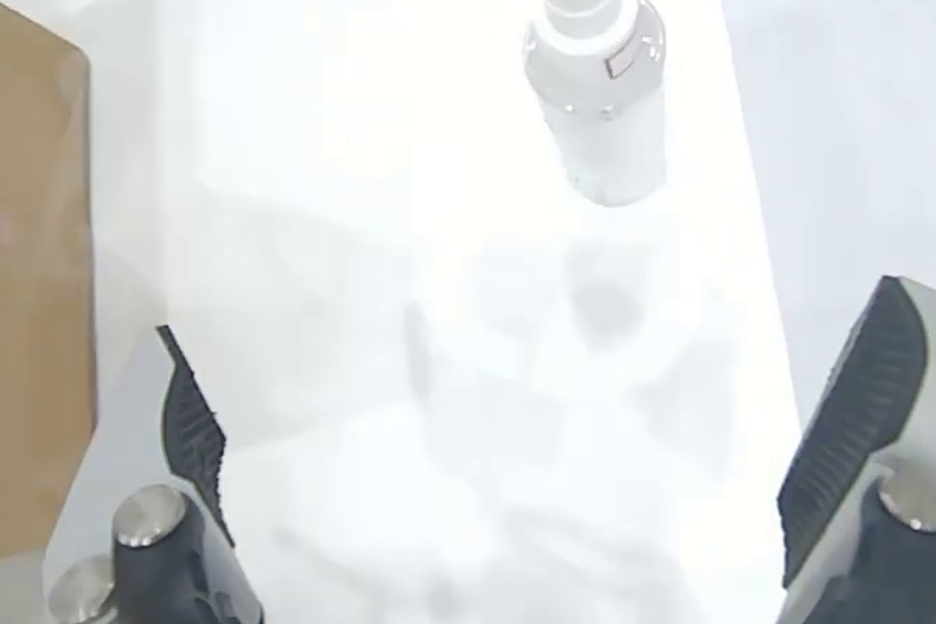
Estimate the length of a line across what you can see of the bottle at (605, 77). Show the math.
Actual span ≈ 3.7 cm
Endpoints: (527, 78), (664, 77)
Span in the image = √((664 − 527)² + (78 − 77)²) = 137 px
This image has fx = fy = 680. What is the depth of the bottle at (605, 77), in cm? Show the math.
Distance = focal length × actual span ÷ span in the image = 680 × 3.7 ÷ 137 = 18.4 cm
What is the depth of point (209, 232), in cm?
30.0
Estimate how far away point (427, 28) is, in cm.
29.5
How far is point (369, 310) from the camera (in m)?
0.282
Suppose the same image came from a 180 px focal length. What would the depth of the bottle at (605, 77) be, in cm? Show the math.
Distance = focal length × actual span ÷ span in the image = 180 × 3.7 ÷ 137 = 4.9 cm
